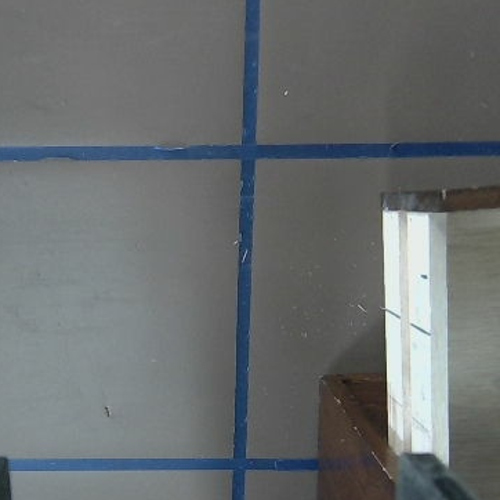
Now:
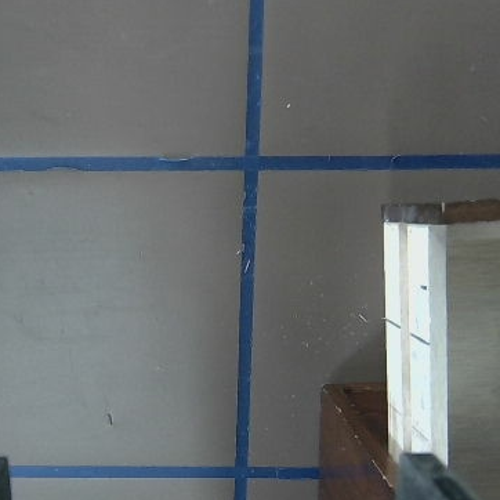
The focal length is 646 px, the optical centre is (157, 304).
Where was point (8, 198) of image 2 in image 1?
[2, 188]
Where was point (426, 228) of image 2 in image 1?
[426, 216]
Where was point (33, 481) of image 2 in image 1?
[31, 474]
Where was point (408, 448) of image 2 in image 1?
[408, 440]
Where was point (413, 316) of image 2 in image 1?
[413, 306]
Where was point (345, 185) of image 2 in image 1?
[344, 174]
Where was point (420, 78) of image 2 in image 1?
[419, 64]
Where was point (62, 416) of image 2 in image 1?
[59, 409]
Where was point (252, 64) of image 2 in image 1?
[248, 50]
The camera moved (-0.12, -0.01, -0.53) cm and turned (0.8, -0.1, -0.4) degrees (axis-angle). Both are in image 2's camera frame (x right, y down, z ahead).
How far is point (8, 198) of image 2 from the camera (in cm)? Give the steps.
Match in image 1: (2, 188)
Lens distortion: small
With the camera's turn undone = (2, 188) rotated by (-0.8, 0.1, 0.4) degrees = (4, 196)
Disparity in x = 4 - 8 = -4 px, too small to triangulate
Depth by eye ≈ 45.8 cm
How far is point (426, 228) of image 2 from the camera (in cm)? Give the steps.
Match in image 1: (426, 216)
Lens distortion: small
With the camera's turn undone = (426, 216) rotated by (-0.8, 0.1, 0.4) degrees = (427, 227)
Disparity in x = 427 - 426 = 1 px, too small to triangulate
Depth by eye ≈ 29.2 cm
